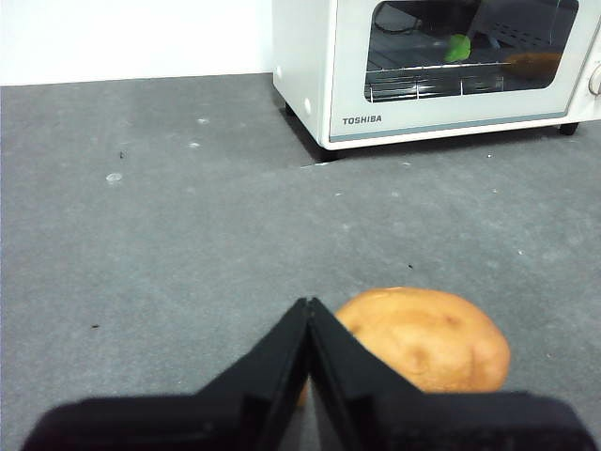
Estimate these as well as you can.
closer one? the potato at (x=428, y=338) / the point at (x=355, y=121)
Looks like the potato at (x=428, y=338).
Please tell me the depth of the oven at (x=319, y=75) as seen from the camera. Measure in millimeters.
I'd say 400 mm.
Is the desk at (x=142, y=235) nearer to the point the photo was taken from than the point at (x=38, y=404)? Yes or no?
no
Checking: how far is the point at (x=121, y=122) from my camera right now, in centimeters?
53.4 cm, roughly.
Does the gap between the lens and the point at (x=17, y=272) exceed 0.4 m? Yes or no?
no
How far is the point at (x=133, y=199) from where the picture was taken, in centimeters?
Around 38.9 cm.
